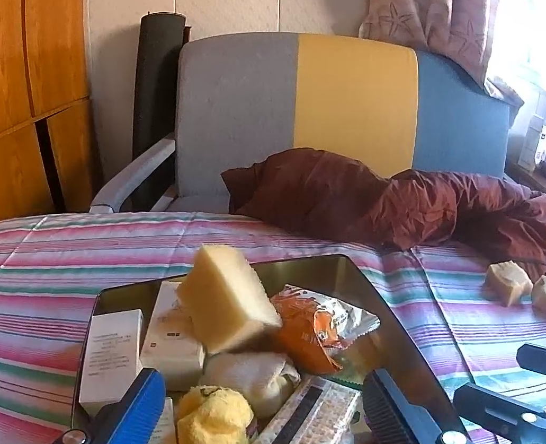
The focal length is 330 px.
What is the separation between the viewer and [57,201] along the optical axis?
106.9cm

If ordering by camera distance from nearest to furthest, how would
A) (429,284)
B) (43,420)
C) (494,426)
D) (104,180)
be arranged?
1. (494,426)
2. (43,420)
3. (429,284)
4. (104,180)

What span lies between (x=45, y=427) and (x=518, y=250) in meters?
0.689

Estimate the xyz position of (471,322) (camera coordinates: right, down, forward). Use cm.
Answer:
(25.3, 11.4, 34.4)

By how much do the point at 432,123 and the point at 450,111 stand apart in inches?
3.43

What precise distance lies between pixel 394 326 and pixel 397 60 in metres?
0.930

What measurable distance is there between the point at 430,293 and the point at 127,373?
1.196ft

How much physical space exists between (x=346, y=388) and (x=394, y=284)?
0.713 feet

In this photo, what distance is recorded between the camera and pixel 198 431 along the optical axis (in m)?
0.162

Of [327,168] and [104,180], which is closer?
[327,168]

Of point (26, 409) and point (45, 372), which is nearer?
point (26, 409)

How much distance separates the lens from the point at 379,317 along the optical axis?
29.4 cm

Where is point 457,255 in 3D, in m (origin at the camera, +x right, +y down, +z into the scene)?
(0.304, 0.042, 0.474)

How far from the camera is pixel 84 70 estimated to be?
113.8cm

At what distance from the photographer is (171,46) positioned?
1016 millimetres

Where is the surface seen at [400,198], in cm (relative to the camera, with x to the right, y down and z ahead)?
(17.2, -3.7, 42.1)

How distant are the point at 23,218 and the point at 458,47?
1332 millimetres

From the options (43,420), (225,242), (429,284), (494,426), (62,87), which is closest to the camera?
(494,426)

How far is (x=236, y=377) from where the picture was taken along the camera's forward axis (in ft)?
0.745

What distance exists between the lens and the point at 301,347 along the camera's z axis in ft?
0.797

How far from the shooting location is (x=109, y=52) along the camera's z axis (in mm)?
1138

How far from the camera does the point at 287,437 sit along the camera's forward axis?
174mm
